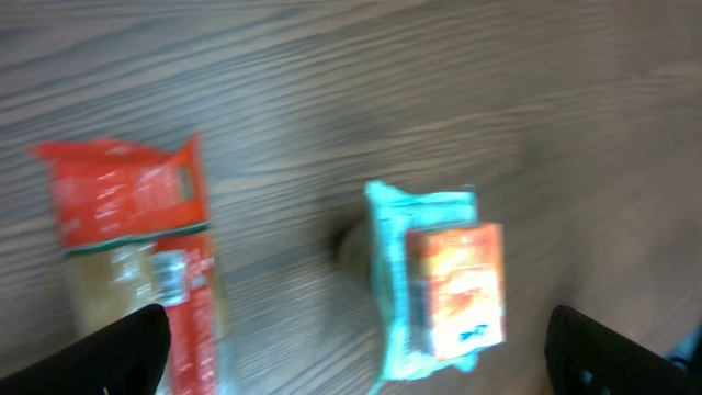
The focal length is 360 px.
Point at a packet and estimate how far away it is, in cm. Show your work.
Pixel: (129, 191)
Endpoints: (70, 278), (213, 257)
Span in pixels = √((213 − 70)² + (278 − 257)²) = 145 px
True span ≈ 8.6 cm
Depth = focal length × true span / span in pixels = 360 × 8.6 / 145 = 21.4 cm
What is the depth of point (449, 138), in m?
0.363
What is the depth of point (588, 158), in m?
0.459
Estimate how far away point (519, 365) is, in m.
0.412
